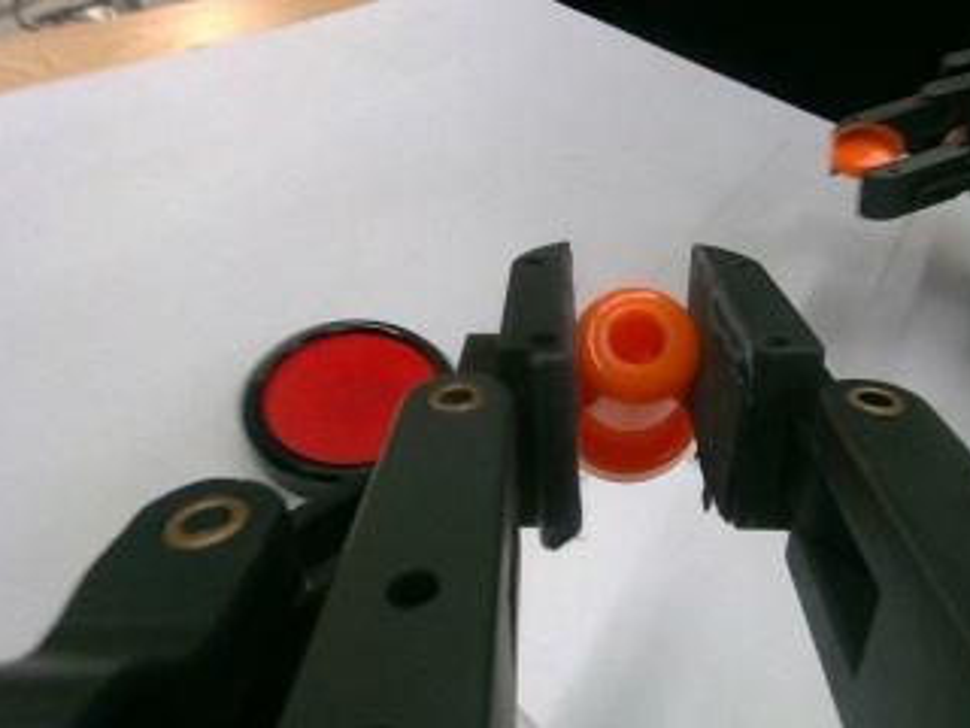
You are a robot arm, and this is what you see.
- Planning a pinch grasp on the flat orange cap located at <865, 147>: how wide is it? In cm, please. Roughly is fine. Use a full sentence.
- To grasp the flat orange cap located at <865, 147>, the gripper must open about 3 cm.
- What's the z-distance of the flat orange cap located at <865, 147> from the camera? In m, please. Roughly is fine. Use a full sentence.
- Seen from the camera, the flat orange cap located at <865, 147> lies at a depth of 0.26 m.
